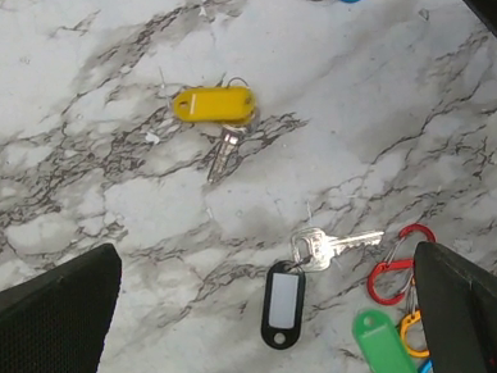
If the bare silver key near (322,249) slid into the yellow-tagged key near (200,103), which way would the yellow-tagged key near (200,103) get knocked from the camera's view, right or left?
[A] right [B] left
Answer: [B]
In image coordinates where x increases rightward, what sign, negative or positive, does the horizontal displacement from the bare silver key near (322,249) to the yellow-tagged key near (200,103) have?
[A] negative [B] positive
Answer: [A]
If this image loads line by line from the top down, which of the yellow-tagged key near (200,103) or the bare silver key near (322,249) appears on screen first?
[A] the yellow-tagged key [B] the bare silver key
Answer: [A]
